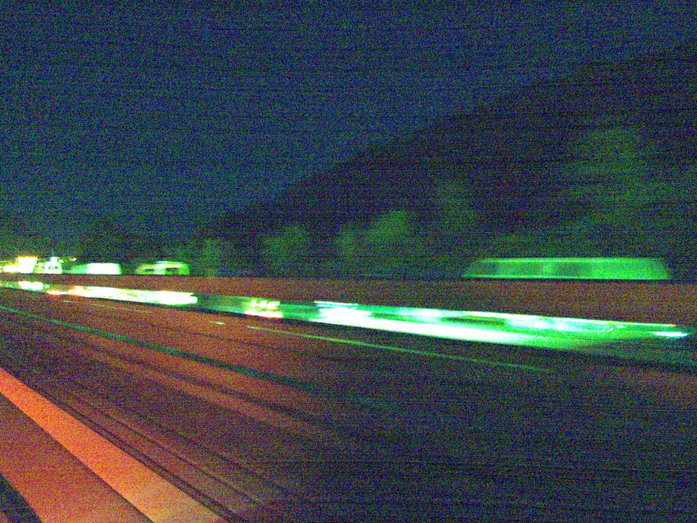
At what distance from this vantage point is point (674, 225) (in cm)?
2355

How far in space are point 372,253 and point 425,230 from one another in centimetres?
450

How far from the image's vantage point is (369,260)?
108 ft

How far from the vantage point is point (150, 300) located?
6.40 meters

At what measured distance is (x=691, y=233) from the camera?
24131 millimetres

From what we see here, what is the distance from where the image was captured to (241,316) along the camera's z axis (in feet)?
35.2

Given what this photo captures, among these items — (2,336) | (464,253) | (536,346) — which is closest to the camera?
(536,346)

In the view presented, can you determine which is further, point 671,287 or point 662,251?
point 662,251

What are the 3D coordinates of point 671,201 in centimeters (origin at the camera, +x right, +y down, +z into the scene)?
(1675, -305, 2305)

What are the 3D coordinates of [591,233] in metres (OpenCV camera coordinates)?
(13.63, -1.53, 24.79)

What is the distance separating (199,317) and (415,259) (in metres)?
21.3

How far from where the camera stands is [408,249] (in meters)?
32.9

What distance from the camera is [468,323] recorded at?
2.16 metres

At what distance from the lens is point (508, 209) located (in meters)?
80.3

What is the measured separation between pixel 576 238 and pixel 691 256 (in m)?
6.11

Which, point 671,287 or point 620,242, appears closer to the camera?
point 671,287

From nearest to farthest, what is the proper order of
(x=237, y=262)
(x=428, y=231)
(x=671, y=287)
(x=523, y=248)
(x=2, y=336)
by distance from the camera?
(x=671, y=287)
(x=2, y=336)
(x=523, y=248)
(x=428, y=231)
(x=237, y=262)

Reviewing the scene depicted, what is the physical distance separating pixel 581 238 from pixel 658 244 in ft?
11.2

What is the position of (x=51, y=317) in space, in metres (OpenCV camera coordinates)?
(-7.91, 1.44, 11.34)

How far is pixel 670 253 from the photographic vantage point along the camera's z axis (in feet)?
78.1

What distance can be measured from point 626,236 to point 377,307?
1497 cm

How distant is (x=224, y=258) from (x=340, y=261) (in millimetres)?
21106

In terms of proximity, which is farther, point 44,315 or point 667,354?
point 44,315
